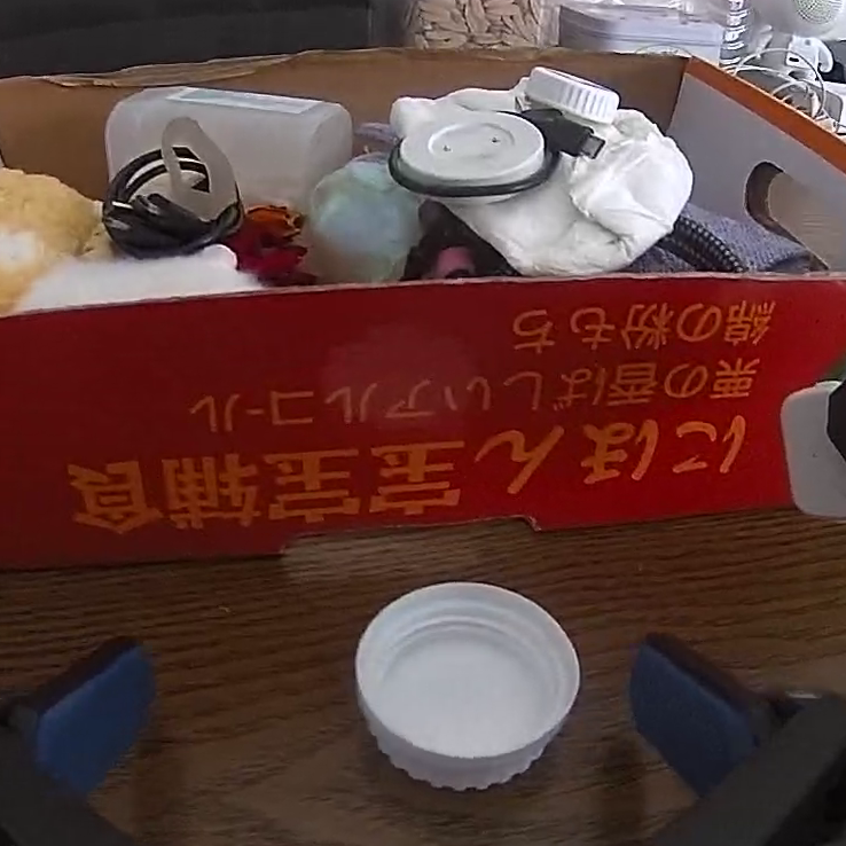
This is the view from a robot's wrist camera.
Operator: Would turning the camera right swing it toward or away from the red cardboard box seen at 287,452?
Robot: away from
Operator: To reach the red cardboard box seen at 287,452 from the image centre, should the gripper move towards or away from the image's left edge?
Robot: towards
